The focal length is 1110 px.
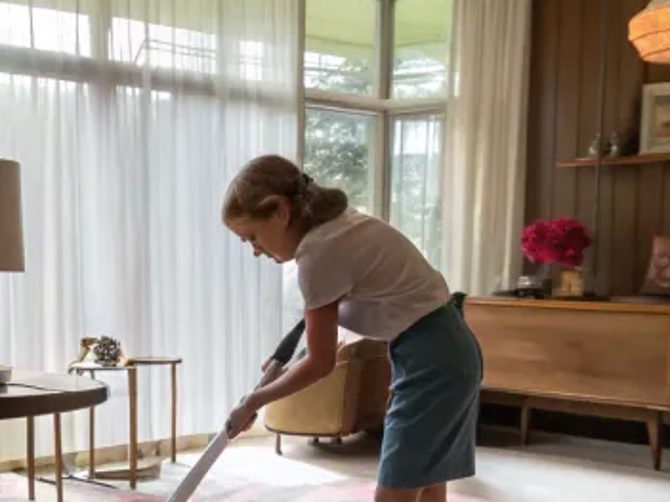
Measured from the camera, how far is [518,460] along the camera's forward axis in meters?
5.27

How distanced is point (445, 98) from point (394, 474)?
431 cm

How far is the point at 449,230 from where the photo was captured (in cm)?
635

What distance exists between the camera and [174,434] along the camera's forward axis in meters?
4.89

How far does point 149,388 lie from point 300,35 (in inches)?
83.8

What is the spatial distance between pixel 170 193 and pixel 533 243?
176 cm

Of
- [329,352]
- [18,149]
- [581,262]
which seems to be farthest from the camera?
[581,262]

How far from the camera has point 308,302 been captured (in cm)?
240

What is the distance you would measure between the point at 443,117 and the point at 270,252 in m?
4.19

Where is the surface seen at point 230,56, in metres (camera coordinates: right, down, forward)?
(-0.53, -0.97, 5.61)

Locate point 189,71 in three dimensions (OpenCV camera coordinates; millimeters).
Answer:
(-707, -866, 5397)

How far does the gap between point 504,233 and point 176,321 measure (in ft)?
6.25

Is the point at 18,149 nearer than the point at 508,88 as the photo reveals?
Yes

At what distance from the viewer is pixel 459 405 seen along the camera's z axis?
2.45m

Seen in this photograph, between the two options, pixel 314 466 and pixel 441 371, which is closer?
pixel 441 371

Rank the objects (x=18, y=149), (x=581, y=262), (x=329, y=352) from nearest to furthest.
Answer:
(x=329, y=352) < (x=18, y=149) < (x=581, y=262)

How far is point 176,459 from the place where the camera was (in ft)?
16.7

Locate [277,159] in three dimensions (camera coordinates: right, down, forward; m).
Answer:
(-0.13, -0.20, 2.50)

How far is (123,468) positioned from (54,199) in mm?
1216

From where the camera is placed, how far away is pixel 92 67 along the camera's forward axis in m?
4.92

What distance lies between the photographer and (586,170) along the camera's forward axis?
5.99 metres

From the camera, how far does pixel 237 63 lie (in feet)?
18.6

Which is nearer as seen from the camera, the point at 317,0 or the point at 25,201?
the point at 25,201
